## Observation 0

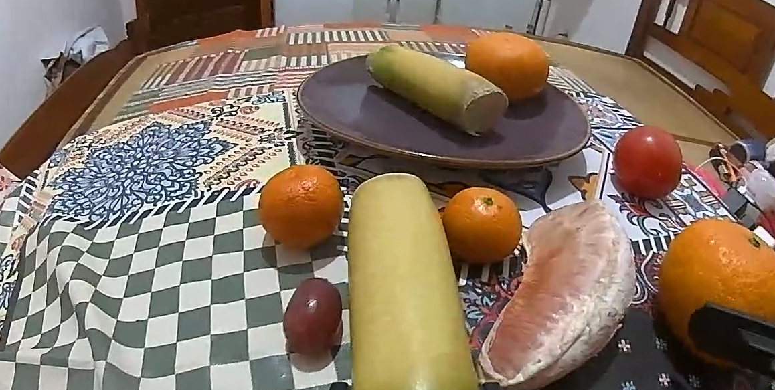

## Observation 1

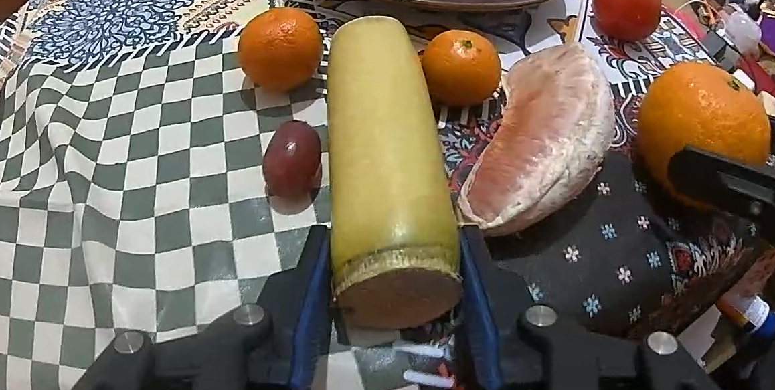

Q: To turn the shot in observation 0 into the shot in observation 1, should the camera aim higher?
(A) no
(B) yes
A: (A)
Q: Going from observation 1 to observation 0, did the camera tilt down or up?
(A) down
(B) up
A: (B)
